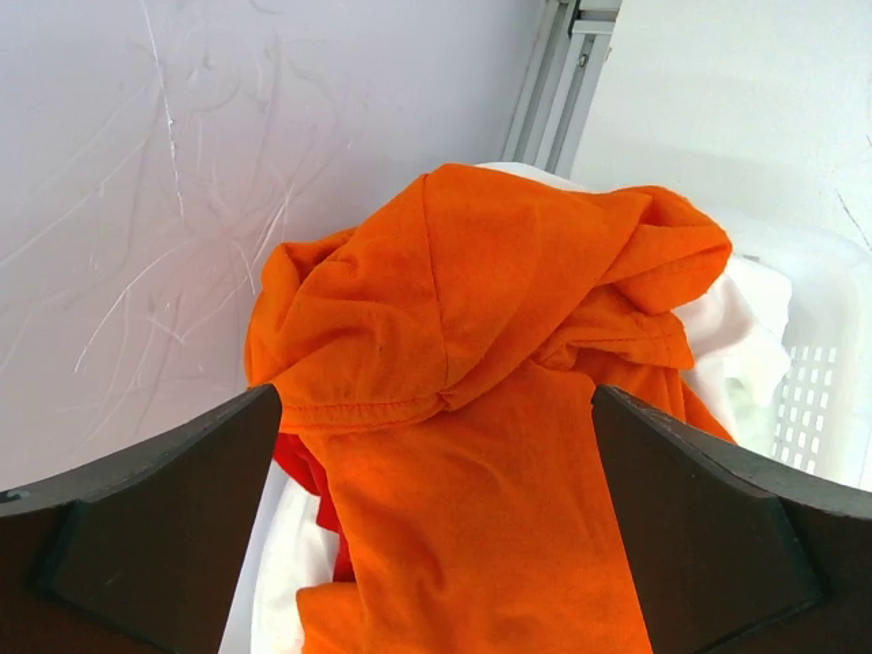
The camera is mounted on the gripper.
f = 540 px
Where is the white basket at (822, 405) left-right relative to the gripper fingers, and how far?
right by 7.1 inches
